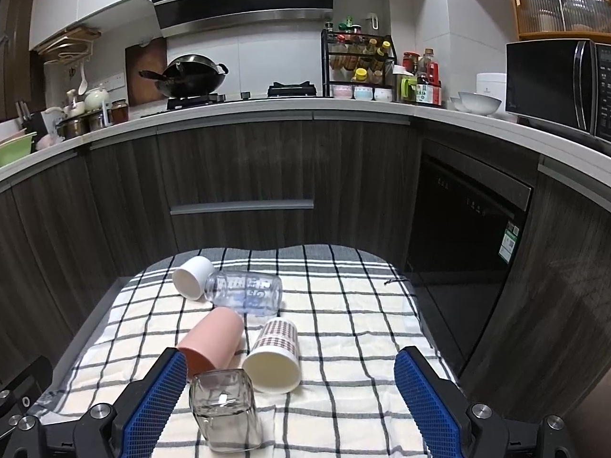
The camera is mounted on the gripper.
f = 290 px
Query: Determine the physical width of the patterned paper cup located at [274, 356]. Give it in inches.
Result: Roughly 2.5 inches
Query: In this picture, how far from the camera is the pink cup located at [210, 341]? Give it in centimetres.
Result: Roughly 34.9 centimetres
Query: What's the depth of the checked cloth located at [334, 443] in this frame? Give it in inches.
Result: Roughly 11.3 inches
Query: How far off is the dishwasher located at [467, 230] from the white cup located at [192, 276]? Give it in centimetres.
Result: Roughly 67.6 centimetres
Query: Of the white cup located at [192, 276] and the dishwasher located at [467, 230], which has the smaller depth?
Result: The white cup
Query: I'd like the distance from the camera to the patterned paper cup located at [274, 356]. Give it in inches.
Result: Roughly 12.9 inches
